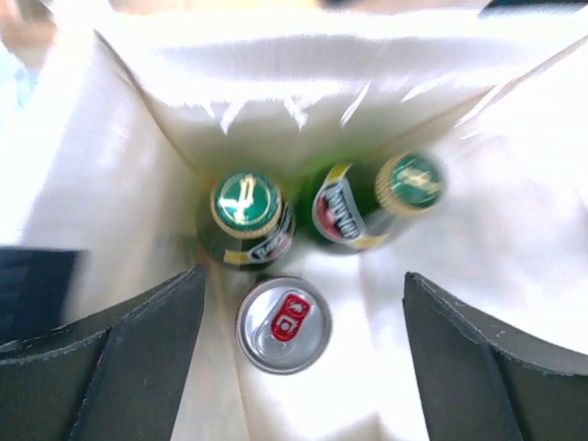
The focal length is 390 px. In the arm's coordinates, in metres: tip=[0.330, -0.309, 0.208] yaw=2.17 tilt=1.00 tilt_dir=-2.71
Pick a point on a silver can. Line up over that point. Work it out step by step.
Silver can: at (283, 320)
Where the gripper would land: (279, 276)
Offset right in the image: about 0.002 m
Offset up in the image: about -0.023 m
Image right, in the arm's axes = (cos(yaw), sin(yaw)) = (cos(2.17), sin(2.17)) = (-0.564, 0.826)
Image up, in the arm's axes = (-sin(yaw), cos(yaw)) = (-0.826, -0.564)
Move = offset right * image right + offset up * image up = 0.002 * (-0.564, 0.826) + (-0.023) * (-0.826, -0.564) = (0.018, 0.015) m
Goal = tip + move = (0.330, -0.309) + (0.018, 0.015) = (0.348, -0.294) m
Distance to move = sqrt(0.018^2 + 0.015^2) = 0.023 m
Lined up already (within 0.02 m)? 0.023 >= 0.02, so no
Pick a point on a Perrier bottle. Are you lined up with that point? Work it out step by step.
Perrier bottle: at (355, 202)
Where the gripper would land: (279, 276)
Offset right in the image: about 0.040 m
Offset up in the image: about 0.041 m
Image right, in the arm's axes = (cos(yaw), sin(yaw)) = (cos(2.17), sin(2.17)) = (-0.564, 0.826)
Image up, in the arm's axes = (-sin(yaw), cos(yaw)) = (-0.826, -0.564)
Move = offset right * image right + offset up * image up = 0.040 * (-0.564, 0.826) + 0.041 * (-0.826, -0.564) = (-0.056, 0.010) m
Goal = tip + move = (0.330, -0.309) + (-0.056, 0.010) = (0.274, -0.299) m
Distance to move = sqrt((-0.056)^2 + 0.010^2) = 0.057 m
Lined up (within 0.02 m)? 0.057 >= 0.02, so no
